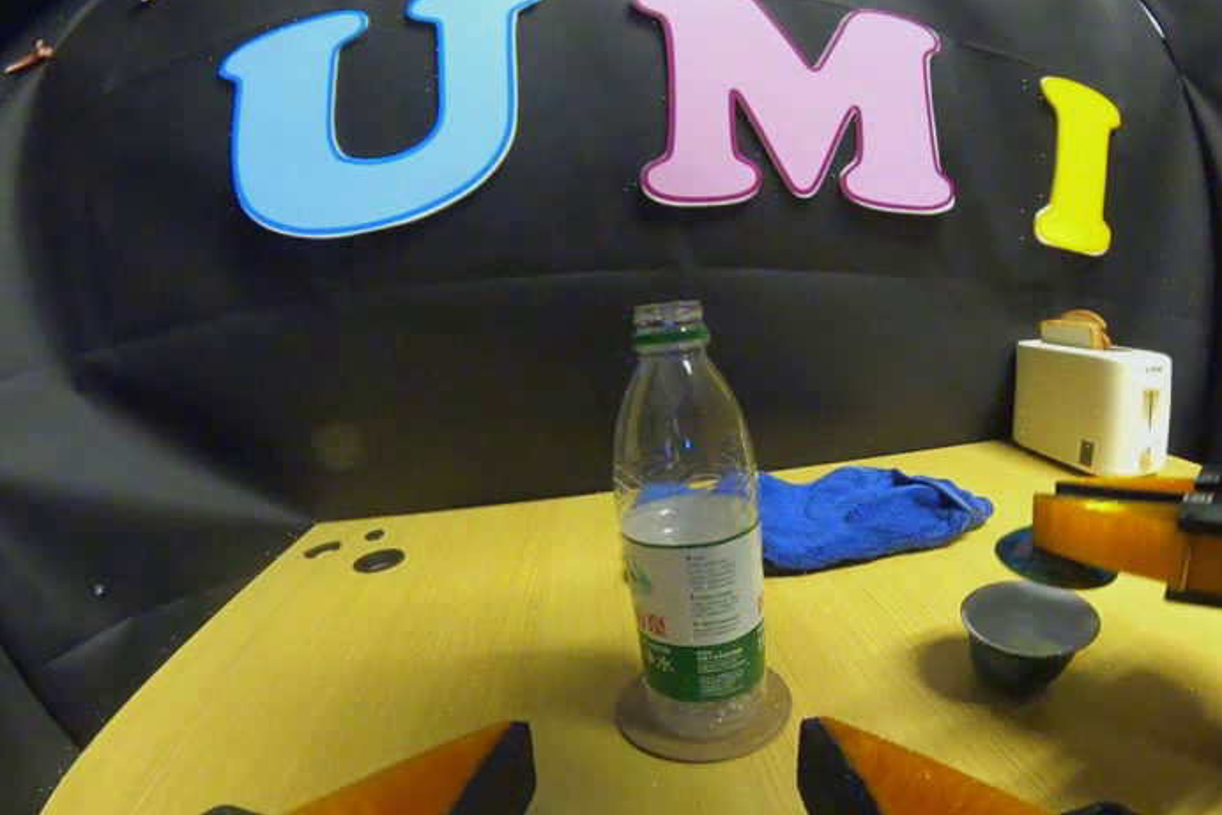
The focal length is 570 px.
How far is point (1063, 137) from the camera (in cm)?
48.0
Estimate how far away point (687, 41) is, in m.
0.39
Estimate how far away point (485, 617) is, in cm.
38.7
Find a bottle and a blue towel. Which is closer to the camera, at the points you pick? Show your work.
Bottle: pixel (687, 481), depth ≈ 20.6 cm
Blue towel: pixel (874, 511), depth ≈ 45.9 cm
Depths: 20.6 < 45.9
Closer to the camera: bottle
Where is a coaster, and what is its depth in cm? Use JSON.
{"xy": [687, 750], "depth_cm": 24.2}
